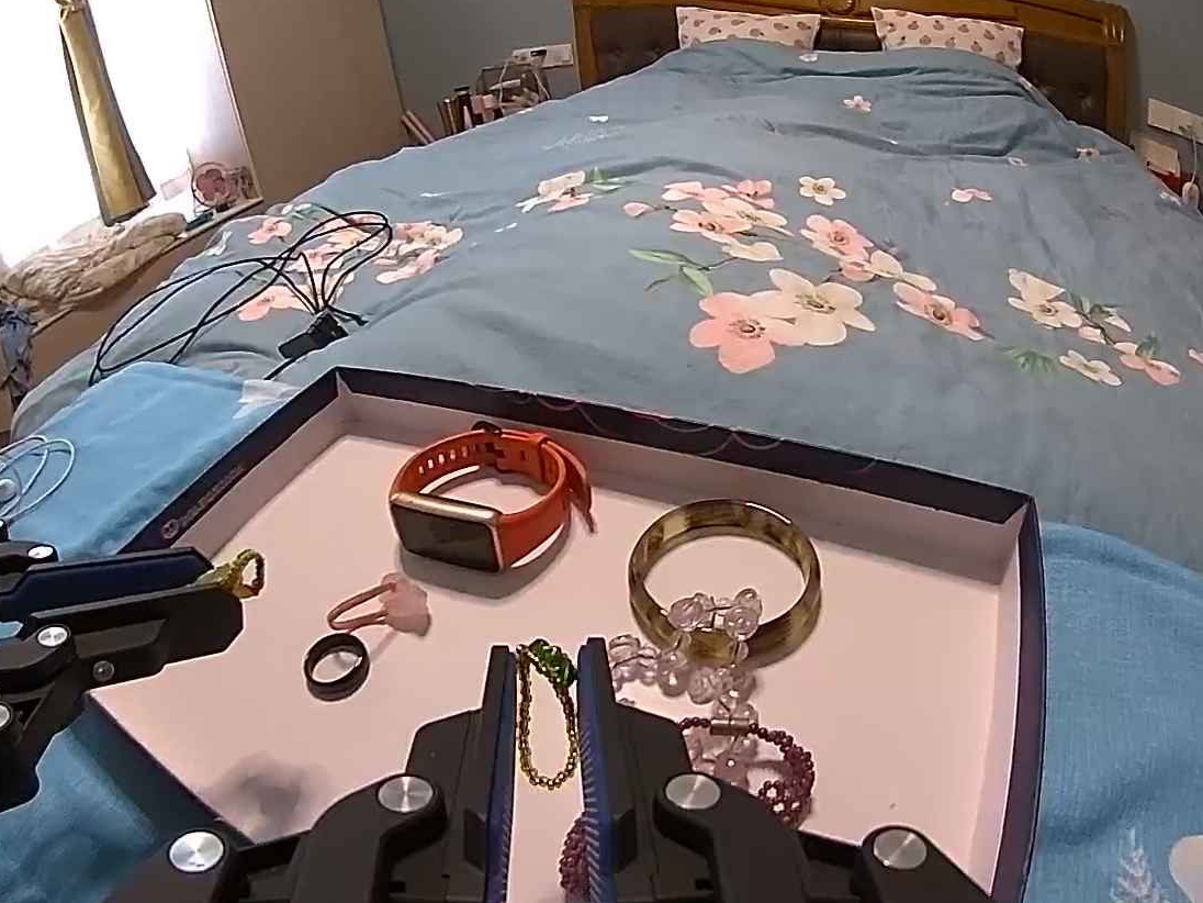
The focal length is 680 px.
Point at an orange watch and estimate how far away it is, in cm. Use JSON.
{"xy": [449, 530], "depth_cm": 22.5}
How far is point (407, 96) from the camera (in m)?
2.504
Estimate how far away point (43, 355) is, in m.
1.614
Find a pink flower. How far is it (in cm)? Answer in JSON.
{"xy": [748, 336], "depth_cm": 43.4}
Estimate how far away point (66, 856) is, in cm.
15.7
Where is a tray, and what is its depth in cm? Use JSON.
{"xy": [912, 693], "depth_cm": 16.8}
